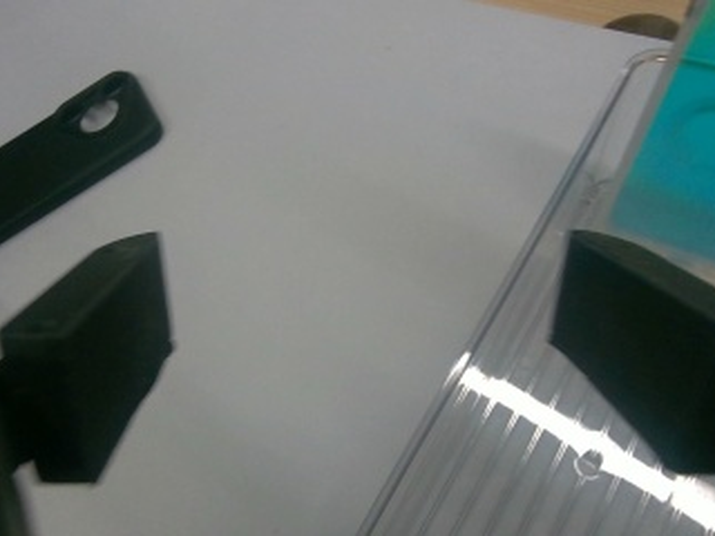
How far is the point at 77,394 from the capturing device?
65 mm

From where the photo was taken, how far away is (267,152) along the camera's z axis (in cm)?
28.5

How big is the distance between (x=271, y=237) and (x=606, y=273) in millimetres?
193

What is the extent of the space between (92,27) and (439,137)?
320mm

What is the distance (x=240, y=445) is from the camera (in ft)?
0.699

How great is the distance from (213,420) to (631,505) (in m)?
0.169

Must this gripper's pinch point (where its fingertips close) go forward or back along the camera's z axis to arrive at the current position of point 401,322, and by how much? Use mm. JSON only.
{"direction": "forward", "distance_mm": 110}

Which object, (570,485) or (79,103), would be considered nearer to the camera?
(570,485)

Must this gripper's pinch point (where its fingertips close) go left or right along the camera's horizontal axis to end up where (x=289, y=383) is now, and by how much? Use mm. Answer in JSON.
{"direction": "left", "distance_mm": 33}

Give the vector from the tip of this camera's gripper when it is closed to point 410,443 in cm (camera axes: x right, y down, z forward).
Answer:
(1.9, 6.3, 8.6)

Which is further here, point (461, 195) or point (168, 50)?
point (168, 50)

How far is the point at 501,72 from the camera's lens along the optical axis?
0.895 ft

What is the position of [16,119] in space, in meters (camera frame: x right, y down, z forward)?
(-0.265, -0.116, 0.358)

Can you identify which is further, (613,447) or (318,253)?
(318,253)

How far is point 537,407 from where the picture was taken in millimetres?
194

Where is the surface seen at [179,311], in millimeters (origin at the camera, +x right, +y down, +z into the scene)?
(-94, 23, 251)

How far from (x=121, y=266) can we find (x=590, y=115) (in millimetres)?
242

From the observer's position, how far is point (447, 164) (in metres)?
0.254

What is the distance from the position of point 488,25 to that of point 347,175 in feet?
0.413

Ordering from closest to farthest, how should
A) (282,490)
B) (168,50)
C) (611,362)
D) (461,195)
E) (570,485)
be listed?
(611,362) → (570,485) → (282,490) → (461,195) → (168,50)

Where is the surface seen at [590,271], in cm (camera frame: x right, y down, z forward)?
(4.3, 0.1, 9.3)

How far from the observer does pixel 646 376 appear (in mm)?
82

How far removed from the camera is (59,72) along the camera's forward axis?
37.1 centimetres

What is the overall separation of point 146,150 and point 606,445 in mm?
299

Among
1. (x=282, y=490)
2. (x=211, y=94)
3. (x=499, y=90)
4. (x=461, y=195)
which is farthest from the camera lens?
(x=211, y=94)

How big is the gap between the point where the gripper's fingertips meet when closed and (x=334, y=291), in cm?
12.5

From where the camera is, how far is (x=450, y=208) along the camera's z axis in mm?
242
